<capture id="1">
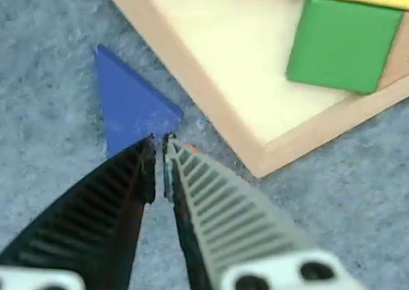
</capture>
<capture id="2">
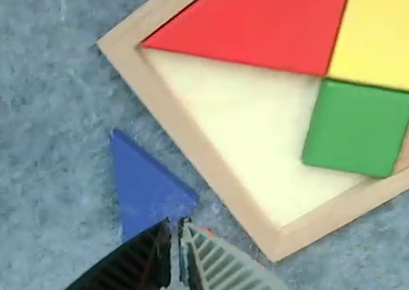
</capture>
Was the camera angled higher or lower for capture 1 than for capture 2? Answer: Lower
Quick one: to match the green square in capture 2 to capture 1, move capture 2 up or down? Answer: Up
